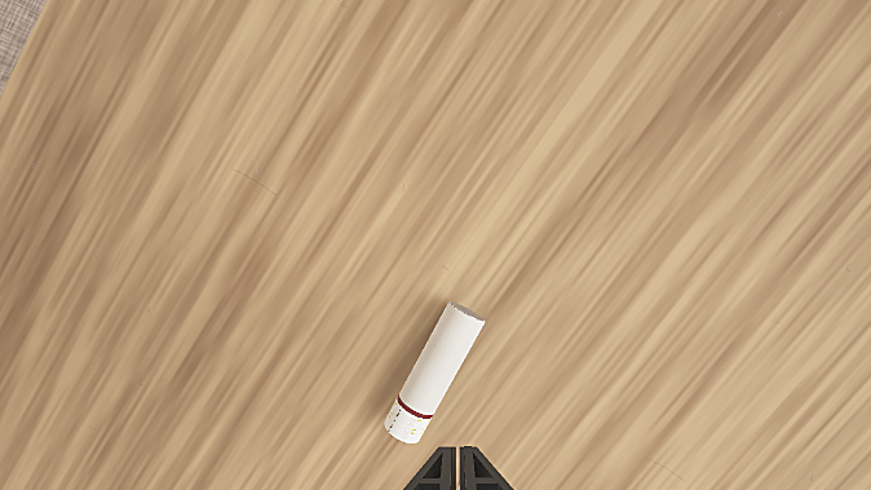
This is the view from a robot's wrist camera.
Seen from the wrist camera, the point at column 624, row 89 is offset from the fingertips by 2 inches right.
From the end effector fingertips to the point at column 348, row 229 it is 3 inches.
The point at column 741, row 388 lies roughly 4 inches from the fingertips.
